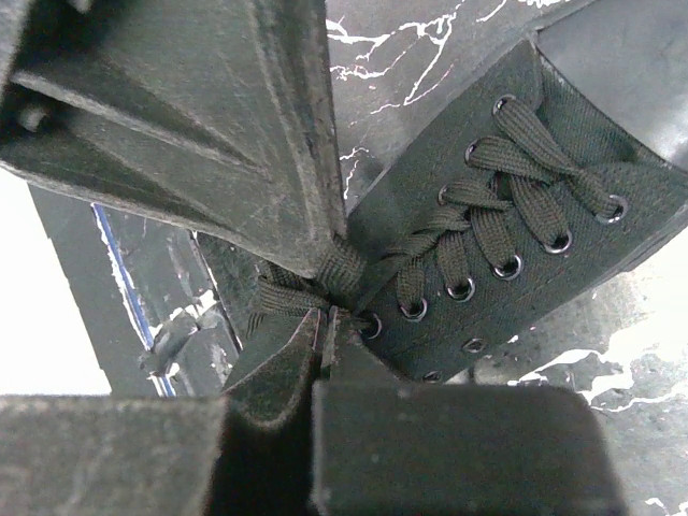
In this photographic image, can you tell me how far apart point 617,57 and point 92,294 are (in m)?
0.328

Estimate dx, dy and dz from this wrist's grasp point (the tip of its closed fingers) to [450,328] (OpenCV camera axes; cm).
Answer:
(4.0, 0.4, 0.2)

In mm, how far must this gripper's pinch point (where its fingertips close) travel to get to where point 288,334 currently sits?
14

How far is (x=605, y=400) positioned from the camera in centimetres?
17.5

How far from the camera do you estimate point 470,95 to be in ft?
0.538

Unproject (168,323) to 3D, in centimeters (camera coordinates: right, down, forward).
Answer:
(-10.3, 3.8, 27.5)

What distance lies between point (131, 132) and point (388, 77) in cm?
14.3

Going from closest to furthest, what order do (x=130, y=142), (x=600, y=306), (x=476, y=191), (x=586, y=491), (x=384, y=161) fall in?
(x=586, y=491) → (x=130, y=142) → (x=476, y=191) → (x=600, y=306) → (x=384, y=161)

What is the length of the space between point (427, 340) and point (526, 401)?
0.123 m

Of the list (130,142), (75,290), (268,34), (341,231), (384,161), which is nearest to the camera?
(268,34)

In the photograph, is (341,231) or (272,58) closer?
(272,58)

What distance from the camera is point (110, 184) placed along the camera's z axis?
0.324ft

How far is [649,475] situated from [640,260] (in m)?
0.082

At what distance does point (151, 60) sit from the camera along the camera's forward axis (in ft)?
0.278

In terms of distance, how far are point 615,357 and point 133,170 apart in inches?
6.85

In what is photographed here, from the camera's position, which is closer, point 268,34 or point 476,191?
point 268,34

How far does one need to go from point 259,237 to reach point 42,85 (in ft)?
0.178

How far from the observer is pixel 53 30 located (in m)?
0.076

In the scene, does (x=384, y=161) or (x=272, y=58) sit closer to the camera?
(x=272, y=58)

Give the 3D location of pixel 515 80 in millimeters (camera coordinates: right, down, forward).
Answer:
(56, -58, 152)

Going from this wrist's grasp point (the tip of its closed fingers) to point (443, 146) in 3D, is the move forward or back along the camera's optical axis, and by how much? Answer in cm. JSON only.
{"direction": "forward", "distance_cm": 2.1}

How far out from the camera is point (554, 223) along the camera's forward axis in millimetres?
136

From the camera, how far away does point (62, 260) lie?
33.9 cm

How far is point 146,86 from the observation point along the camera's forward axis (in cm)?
8.8

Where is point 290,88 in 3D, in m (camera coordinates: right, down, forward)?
(-0.009, -0.030, 0.082)

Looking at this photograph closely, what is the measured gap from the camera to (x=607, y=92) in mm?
134

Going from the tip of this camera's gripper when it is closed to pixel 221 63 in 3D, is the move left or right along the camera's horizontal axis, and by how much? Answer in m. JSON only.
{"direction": "left", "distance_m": 0.017}
